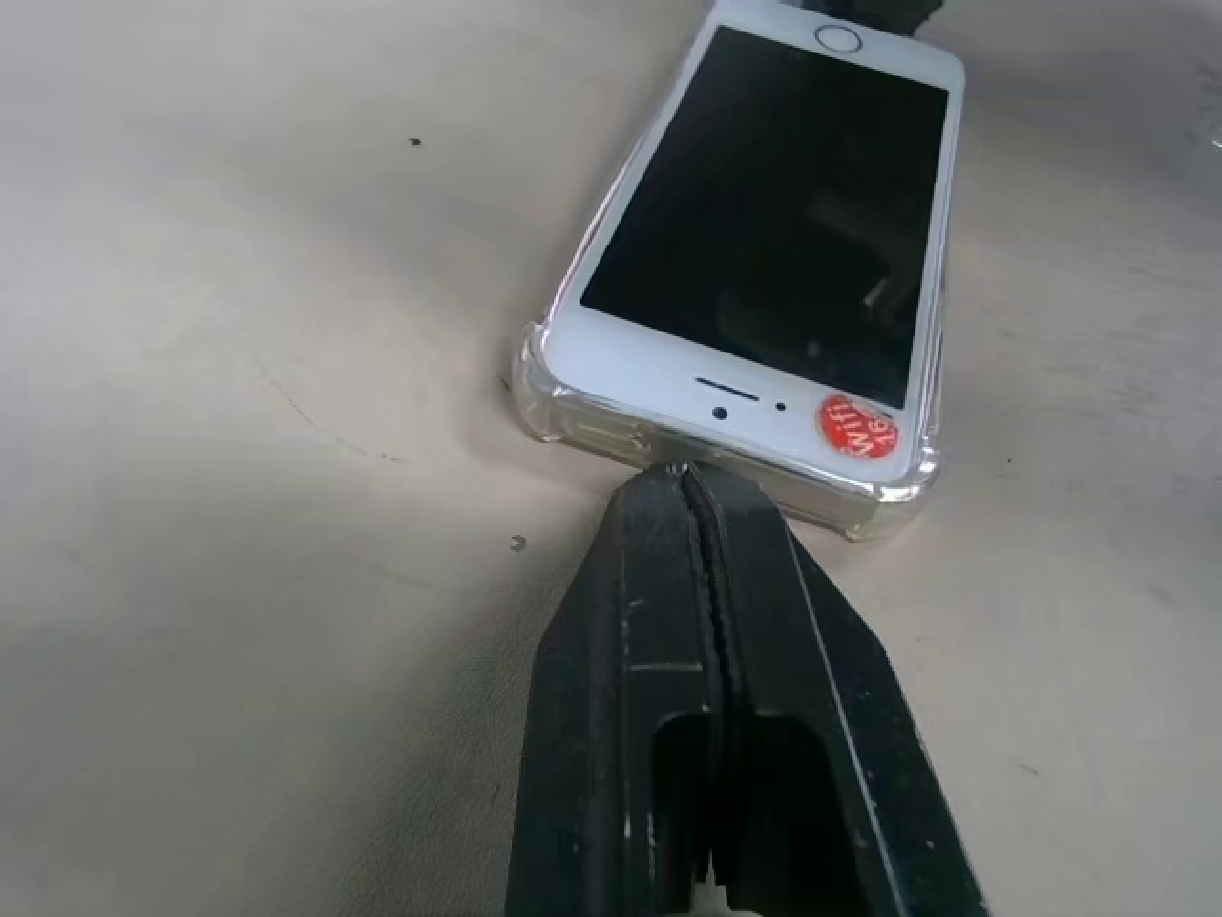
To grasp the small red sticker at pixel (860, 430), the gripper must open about 0.01 m.
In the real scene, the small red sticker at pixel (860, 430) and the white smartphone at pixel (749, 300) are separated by 0.03 m, point to point.
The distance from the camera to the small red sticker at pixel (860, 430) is 0.11 m.
